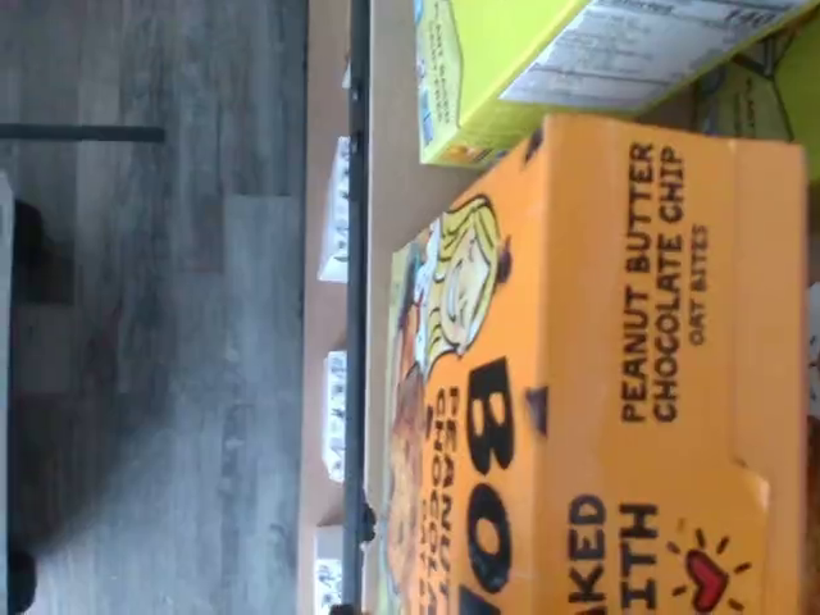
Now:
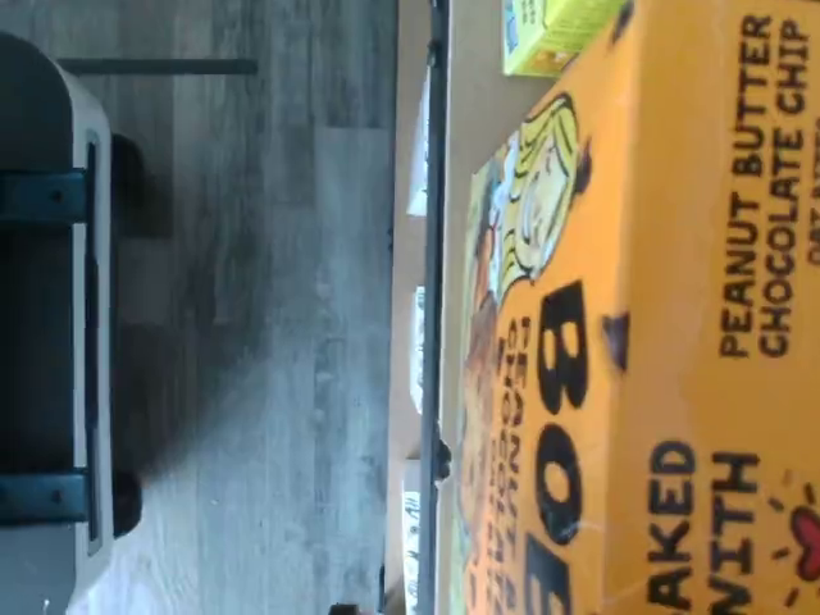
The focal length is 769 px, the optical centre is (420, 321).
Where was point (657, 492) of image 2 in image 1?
[575, 541]
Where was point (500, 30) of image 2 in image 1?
[416, 124]
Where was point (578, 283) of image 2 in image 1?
[503, 360]
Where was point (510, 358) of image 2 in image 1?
[439, 424]
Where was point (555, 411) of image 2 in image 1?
[485, 472]
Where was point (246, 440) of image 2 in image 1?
[149, 512]
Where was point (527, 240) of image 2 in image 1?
[452, 318]
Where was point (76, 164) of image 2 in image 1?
out of view
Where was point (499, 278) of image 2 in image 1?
[425, 351]
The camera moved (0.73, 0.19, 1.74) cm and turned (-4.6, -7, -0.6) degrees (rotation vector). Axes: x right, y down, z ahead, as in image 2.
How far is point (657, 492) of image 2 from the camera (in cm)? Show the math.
Same point in image 1: (575, 541)
Lens distortion: small
Without the rotation = (575, 541) rotated by (4.6, 7, 0.6) degrees = (670, 484)
Disparity in x = 670 - 657 = 13 px
Pixels from centre = 670 - 420 = 250 px
Depth = (focal length × move right - pixels from centre × move ahead) / disparity = (769 × 0.73 - 250 × 1.74) / 13 = (561.37 - 435) / 13 = 126.37 / 13 = 9.7 cm
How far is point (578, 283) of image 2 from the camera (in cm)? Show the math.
Same point in image 1: (503, 360)
Lens distortion: small
Without the rotation = (503, 360) rotated by (4.6, 7, 0.6) degrees = (600, 300)
Disparity in x = 600 - 578 = 22 px
Pixels from centre = 600 - 420 = 180 px
Depth = (focal length × move right - pixels from centre × move ahead) / disparity = (769 × 0.73 - 180 × 1.74) / 22 = (561.37 - 313.2) / 22 = 248.17 / 22 = 11.3 cm
